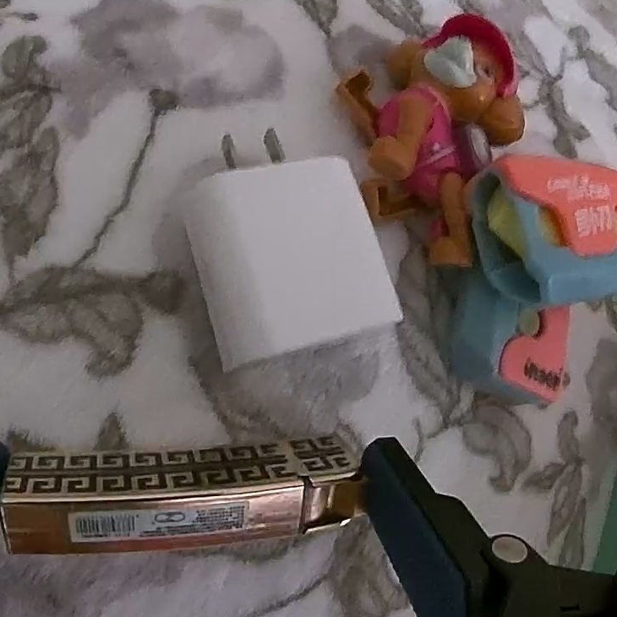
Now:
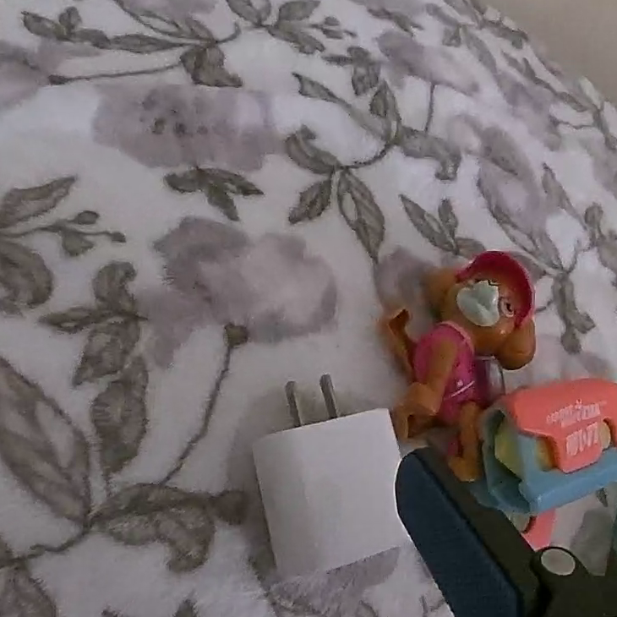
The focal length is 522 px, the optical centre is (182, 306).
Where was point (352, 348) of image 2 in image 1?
[305, 118]
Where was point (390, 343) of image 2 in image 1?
[349, 112]
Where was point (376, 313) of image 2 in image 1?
[331, 83]
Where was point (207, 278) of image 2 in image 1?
[129, 46]
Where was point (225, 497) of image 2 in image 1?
[154, 279]
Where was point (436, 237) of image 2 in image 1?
[398, 20]
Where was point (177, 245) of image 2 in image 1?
[96, 20]
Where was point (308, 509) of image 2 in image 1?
[249, 270]
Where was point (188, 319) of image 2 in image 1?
[106, 87]
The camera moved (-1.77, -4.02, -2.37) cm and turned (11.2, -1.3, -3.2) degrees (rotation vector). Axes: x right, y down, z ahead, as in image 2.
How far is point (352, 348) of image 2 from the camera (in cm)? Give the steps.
Same point in image 1: (305, 118)
Lens distortion: too large to triangulate
Depth ≈ 17.8 cm
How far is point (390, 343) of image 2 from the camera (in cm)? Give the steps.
Same point in image 1: (349, 112)
Lens distortion: too large to triangulate
Depth ≈ 18.0 cm
